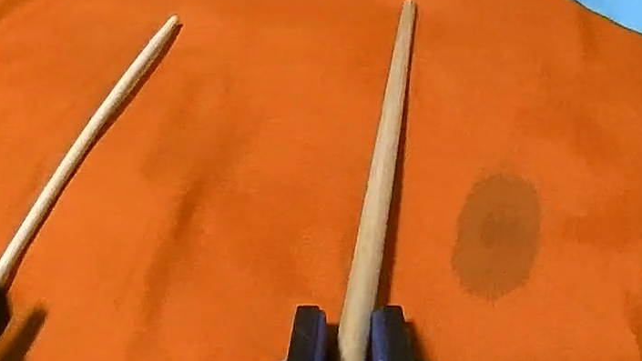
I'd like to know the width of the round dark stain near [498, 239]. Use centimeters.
2.1

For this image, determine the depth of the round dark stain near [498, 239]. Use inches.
5.1

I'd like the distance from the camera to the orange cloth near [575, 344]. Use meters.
0.112

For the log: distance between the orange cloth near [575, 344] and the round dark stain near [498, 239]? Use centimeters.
3.2

